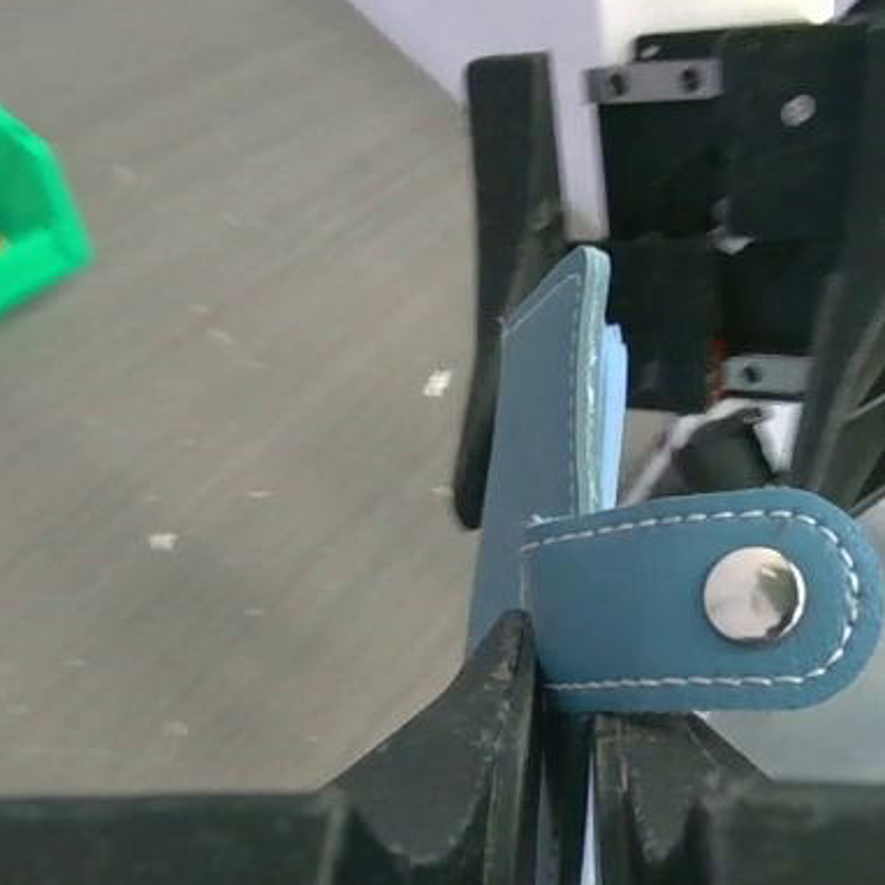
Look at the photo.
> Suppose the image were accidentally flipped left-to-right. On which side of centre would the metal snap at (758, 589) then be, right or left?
left
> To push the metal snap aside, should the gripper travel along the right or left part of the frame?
right
